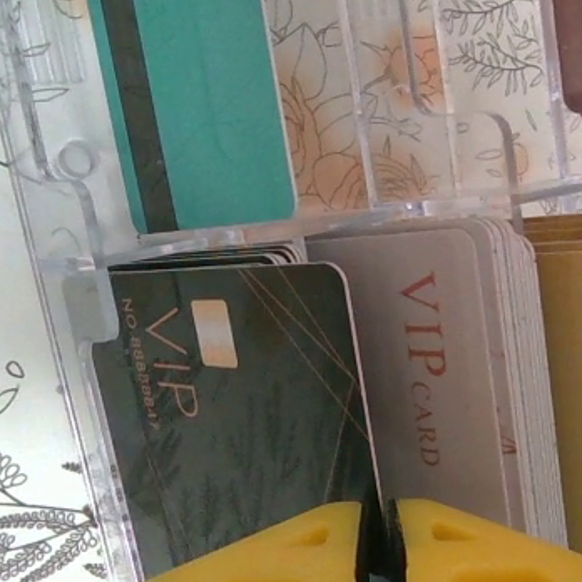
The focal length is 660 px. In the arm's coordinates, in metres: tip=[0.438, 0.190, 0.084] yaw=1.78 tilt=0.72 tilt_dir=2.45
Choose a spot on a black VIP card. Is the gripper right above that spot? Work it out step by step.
Black VIP card: pixel (233, 383)
Going straight down, the gripper lands at: (209, 437)
Gap right in the image ≈ -0.014 m, ignoring height (the point only appears right of the landing spot because of the viewpoint)
Gap up in the image ≈ 0.020 m
Image right, in the arm's axes = (cos(yaw), sin(yaw)) = (cos(1.78), sin(1.78)) = (-0.208, 0.978)
Image up, in the arm's axes = (-sin(yaw), cos(yaw)) = (-0.978, -0.208)
Move = gap right × image right + gap up × image up = -0.014 × (-0.208, 0.978) + 0.020 × (-0.978, -0.208) = (-0.017, -0.018) m
Goal = tip + move = (0.438, 0.190) + (-0.017, -0.018) = (0.421, 0.172) m
Length of the move = √((-0.017)² + (-0.018)²) = 0.025 m
Lined up (within 0.02 m)? 0.025 ≥ 0.02, so no
